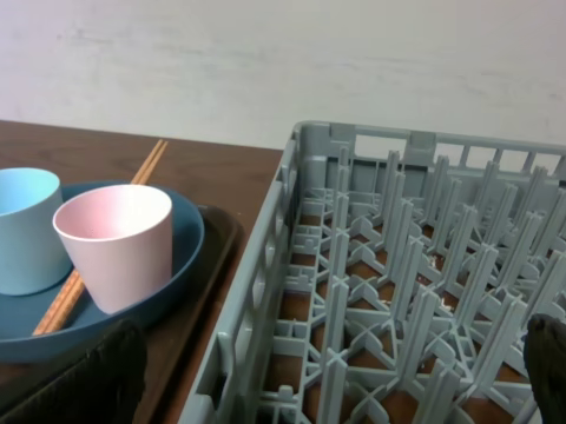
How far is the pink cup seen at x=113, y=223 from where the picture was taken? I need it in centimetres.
30.6 cm
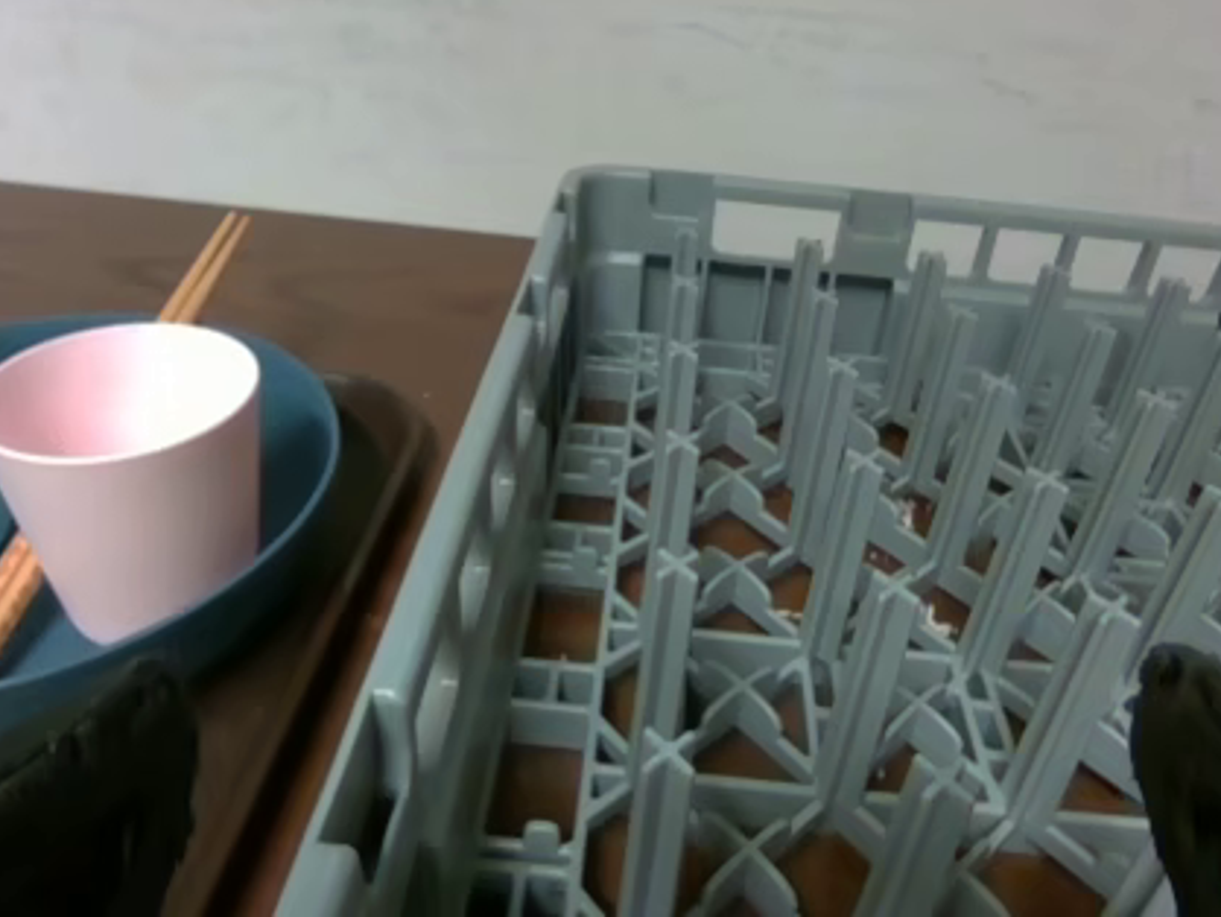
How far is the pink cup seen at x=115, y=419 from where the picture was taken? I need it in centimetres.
30.6 cm
